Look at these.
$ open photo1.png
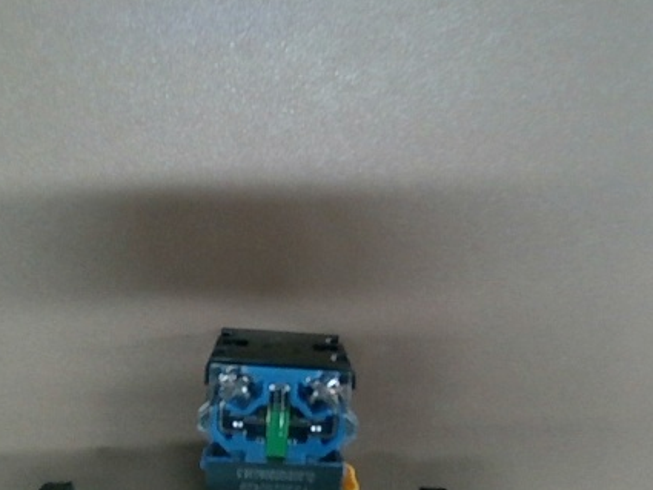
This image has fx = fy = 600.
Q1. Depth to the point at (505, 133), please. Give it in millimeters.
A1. 155

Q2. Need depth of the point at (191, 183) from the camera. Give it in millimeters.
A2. 151

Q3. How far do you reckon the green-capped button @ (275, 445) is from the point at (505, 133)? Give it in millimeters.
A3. 96

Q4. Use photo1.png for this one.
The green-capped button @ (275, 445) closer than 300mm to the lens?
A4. yes

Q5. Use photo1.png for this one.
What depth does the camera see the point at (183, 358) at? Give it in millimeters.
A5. 158

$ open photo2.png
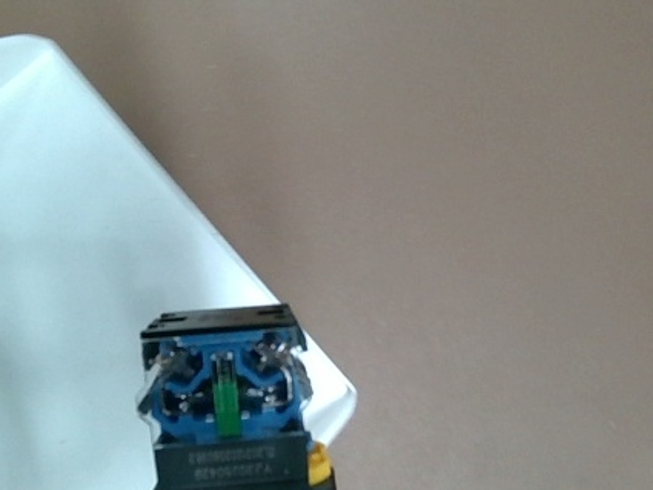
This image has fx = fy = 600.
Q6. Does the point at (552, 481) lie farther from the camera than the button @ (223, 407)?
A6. yes

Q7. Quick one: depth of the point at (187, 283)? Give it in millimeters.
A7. 305

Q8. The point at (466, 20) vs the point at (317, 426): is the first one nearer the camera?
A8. no

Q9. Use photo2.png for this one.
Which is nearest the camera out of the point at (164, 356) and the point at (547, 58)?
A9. point at (164, 356)

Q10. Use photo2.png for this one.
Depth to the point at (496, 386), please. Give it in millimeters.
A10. 394

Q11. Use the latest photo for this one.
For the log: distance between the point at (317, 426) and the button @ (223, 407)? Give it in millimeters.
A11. 197

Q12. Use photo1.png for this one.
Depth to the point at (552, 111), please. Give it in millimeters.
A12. 156

